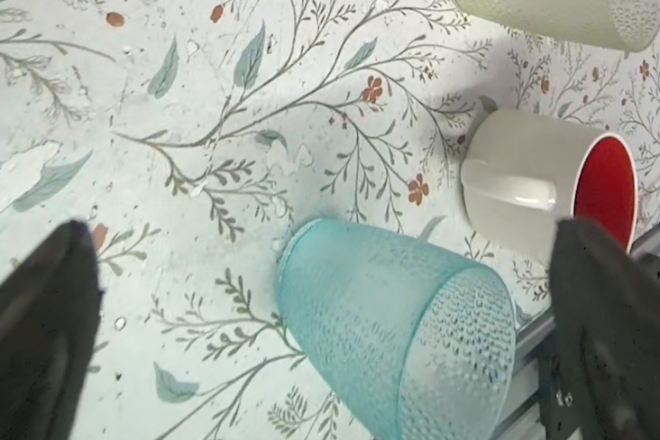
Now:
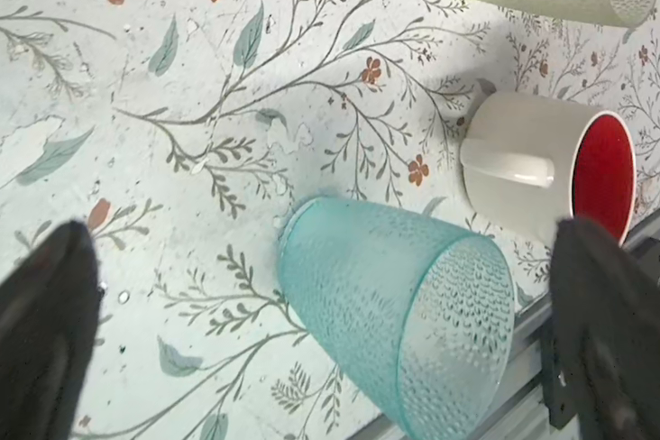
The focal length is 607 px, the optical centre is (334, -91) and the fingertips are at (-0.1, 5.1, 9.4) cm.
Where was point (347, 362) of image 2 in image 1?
[345, 392]
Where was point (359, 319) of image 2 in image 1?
[359, 350]
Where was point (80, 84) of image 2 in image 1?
[79, 108]
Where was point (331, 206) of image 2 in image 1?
[331, 228]
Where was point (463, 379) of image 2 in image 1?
[463, 409]
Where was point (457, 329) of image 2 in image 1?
[457, 357]
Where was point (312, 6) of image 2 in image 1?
[314, 25]
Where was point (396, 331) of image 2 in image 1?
[396, 365]
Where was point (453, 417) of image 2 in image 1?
out of view
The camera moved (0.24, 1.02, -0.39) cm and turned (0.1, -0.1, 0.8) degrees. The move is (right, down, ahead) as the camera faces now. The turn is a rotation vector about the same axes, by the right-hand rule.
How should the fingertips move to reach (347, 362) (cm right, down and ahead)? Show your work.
Same point in image 1: (345, 392)
Lens distortion: small
With the camera's turn undone = (345, 392) rotated by (-0.1, 0.1, -0.8) degrees = (353, 394)
Shift in y = 394 - 362 = 32 px
Pixels from centre = 394 - (-91) = 485 px
Depth = (focal length * move down - pixels from centre * move ahead) / shift = (607 * 1.02 - 485 * (-0.39)) / 32 = (619.14 - (-189.15)) / 32 = 808.29 / 32 = 25.3 cm
Right of the camera ~ 0.6 cm
Down from the camera ~ 17.8 cm
From the fingertips = (right, down, depth) - fingertips = (0.6, 17.8, 25.3) - (-0.1, 5.1, 9.4) = (0.7, 12.7, 15.9) cm
Between the fingers? no
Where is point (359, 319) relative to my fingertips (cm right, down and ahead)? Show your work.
Same point in image 1: (359, 350)
Lens distortion: small
With the camera's turn undone = (359, 350) rotated by (-0.1, 0.1, -0.8) degrees = (366, 351)
Shift in y = 351 - 319 = 32 px
Pixels from centre = 351 - (-91) = 442 px
Depth = (focal length * move down - pixels from centre * move ahead) / shift = (607 * 1.02 - 442 * (-0.39)) / 32 = (619.14 - (-172.38)) / 32 = 791.52 / 32 = 24.7 cm
Right of the camera ~ 1.1 cm
Down from the camera ~ 15.7 cm
From the fingertips = (right, down, depth) - fingertips = (1.1, 15.7, 24.7) - (-0.1, 5.1, 9.4) = (1.2, 10.6, 15.3) cm
Between the fingers? no
